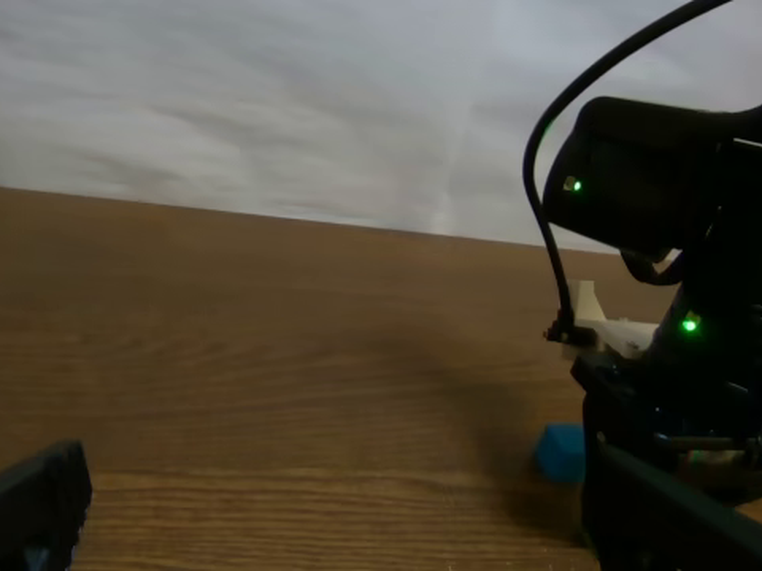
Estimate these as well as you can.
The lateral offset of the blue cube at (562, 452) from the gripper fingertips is 139 millimetres right.
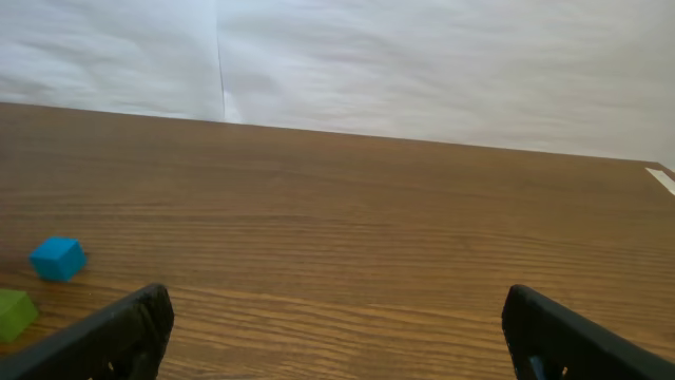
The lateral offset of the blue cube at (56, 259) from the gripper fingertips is 244 millimetres left.
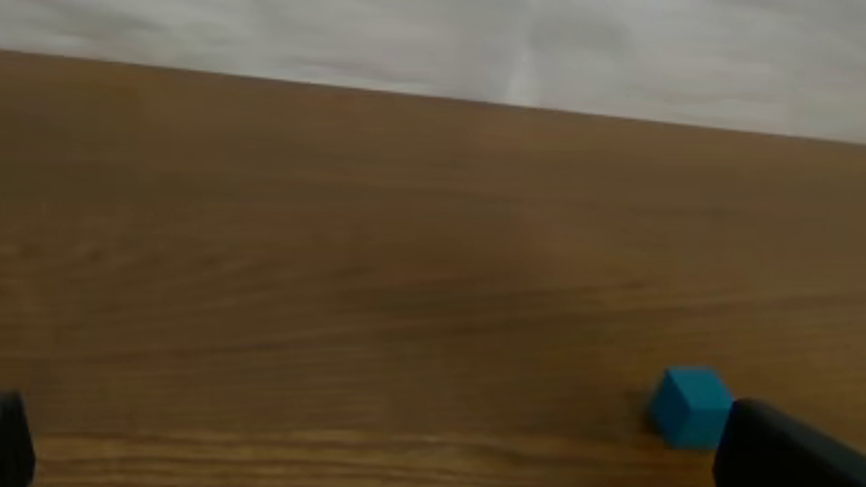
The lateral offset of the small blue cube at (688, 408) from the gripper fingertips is 139 millimetres right.
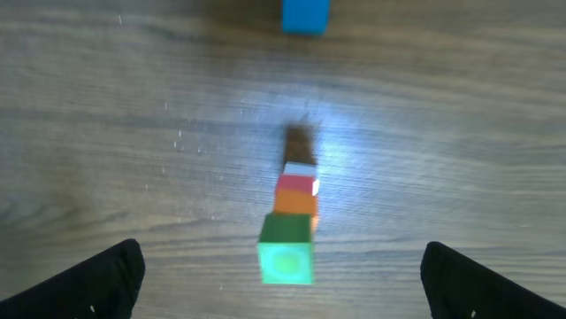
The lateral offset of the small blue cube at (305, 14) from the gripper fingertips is 12 millimetres right.
